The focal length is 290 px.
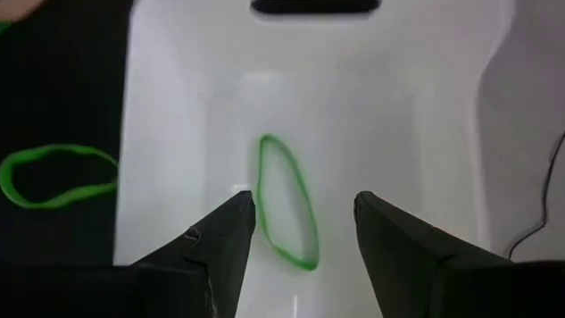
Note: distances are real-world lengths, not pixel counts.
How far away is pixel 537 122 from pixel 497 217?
0.219ft

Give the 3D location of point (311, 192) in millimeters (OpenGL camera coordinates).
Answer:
(17, -19, -170)

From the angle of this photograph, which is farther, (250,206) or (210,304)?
(250,206)

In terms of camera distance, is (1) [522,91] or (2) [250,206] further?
(1) [522,91]

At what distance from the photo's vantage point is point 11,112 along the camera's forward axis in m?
0.182

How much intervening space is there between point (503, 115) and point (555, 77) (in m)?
0.045

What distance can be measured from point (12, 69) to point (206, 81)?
0.129 meters

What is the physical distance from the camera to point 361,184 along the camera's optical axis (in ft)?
0.555

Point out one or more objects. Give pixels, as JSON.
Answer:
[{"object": "green rubber band", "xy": [287, 212]}]

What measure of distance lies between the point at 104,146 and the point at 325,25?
160 millimetres

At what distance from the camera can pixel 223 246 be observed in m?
0.068

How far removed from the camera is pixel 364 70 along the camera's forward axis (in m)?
0.183

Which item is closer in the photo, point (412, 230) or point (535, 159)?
point (412, 230)

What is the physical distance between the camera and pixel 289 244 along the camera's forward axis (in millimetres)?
166

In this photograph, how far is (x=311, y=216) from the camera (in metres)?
0.168

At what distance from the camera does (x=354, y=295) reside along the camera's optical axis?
0.520ft

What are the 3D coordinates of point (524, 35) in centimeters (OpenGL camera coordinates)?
(15.9, 8.1, -18.9)

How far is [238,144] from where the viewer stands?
176 mm
